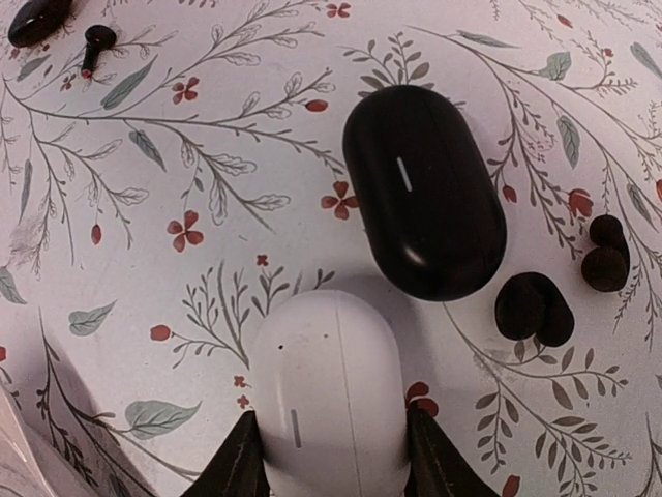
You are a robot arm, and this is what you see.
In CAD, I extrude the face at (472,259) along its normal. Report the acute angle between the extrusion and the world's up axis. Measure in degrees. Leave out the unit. 21
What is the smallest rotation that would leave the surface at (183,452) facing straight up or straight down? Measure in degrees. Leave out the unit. 0
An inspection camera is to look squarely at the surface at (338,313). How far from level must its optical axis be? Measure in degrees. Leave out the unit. 60
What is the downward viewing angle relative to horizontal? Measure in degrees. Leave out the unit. 77
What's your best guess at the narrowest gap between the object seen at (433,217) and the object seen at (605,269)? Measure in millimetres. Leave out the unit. 34
